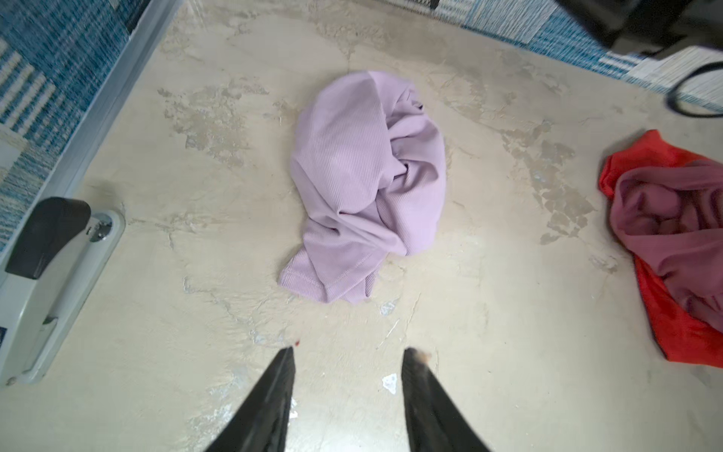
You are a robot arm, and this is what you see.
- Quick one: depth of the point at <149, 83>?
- 32.4 centimetres
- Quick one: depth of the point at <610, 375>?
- 30.7 centimetres
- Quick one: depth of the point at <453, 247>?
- 32.3 centimetres
